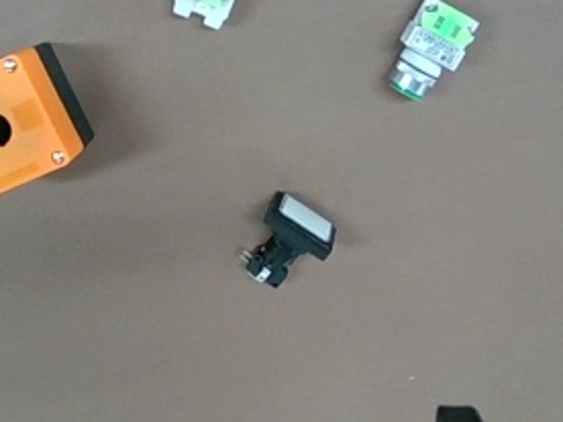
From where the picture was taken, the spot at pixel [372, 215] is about 570 mm away.
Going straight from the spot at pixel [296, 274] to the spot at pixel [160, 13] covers 211 mm.
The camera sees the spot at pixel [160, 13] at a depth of 524 mm.
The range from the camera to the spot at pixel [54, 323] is 606 mm.
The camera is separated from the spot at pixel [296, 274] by 587 mm.
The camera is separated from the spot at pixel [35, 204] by 574 mm.
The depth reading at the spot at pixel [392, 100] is 541 mm.
